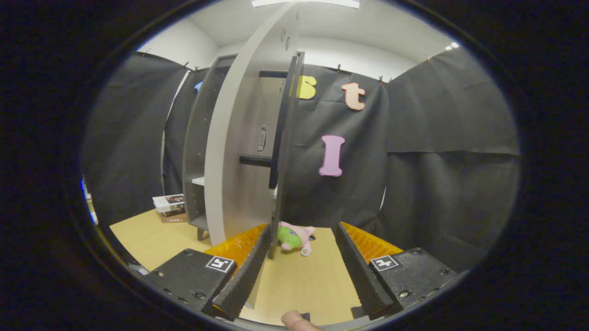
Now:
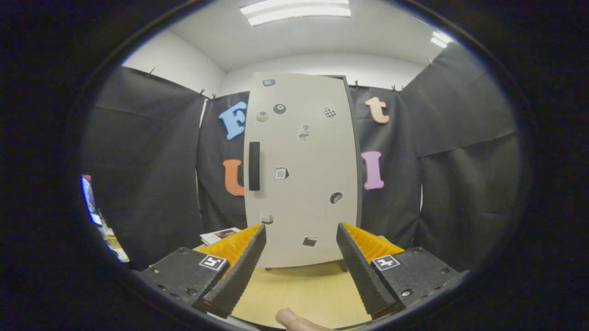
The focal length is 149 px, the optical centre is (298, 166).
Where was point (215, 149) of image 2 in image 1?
[184, 116]
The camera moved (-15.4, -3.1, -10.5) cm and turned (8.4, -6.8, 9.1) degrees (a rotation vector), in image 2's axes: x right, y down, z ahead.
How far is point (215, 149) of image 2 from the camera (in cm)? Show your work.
Match in image 1: (184, 116)
Lens distortion: too large to triangulate
Estimated depth ≈ 115.1 cm
